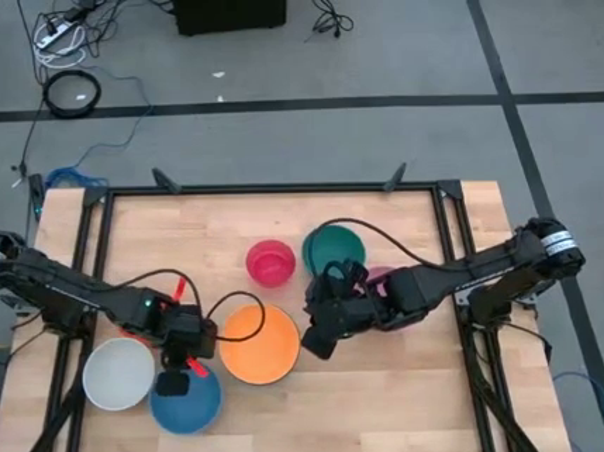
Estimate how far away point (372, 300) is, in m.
0.674
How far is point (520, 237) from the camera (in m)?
0.645
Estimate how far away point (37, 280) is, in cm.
66.8
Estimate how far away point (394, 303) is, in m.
0.656
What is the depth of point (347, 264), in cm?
80.8
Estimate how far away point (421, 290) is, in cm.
64.2
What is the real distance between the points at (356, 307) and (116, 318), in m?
0.381
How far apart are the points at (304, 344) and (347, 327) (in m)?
0.136
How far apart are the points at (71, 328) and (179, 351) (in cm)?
24.3
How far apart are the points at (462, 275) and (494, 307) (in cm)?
29.6
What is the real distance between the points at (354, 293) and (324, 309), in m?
0.093
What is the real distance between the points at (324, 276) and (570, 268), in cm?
36.2
